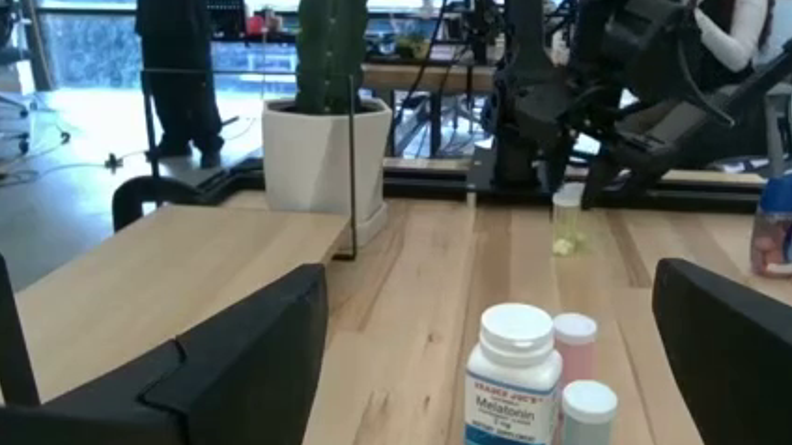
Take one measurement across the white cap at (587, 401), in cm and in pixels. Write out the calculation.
Physical size ≈ 2.6 cm
Edges: (563, 401), (617, 401)
Apparent size = 617 − 563 = 54 px
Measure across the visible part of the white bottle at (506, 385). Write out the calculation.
Physical size ≈ 4.9 cm
Edges: (466, 381), (557, 392)
Apparent size = √((557 − 466)² + (392 − 381)²) = 92 px
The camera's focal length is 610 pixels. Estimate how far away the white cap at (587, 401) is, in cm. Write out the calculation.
Depth = focal length × physical size / apparent size = 610 × 2.6 / 54 = 29.4 cm
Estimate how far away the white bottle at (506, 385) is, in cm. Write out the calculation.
Depth = focal length × physical size / apparent size = 610 × 4.9 / 92 = 32.5 cm
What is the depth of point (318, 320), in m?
0.098
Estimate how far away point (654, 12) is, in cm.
47.7
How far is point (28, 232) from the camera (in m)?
2.829
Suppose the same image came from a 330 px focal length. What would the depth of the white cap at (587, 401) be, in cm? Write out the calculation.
Depth = focal length × physical size / apparent size = 330 × 2.6 / 54 = 15.9 cm
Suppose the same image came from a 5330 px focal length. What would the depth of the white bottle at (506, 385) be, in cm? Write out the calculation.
Depth = focal length × physical size / apparent size = 5330 × 4.9 / 92 = 283.9 cm
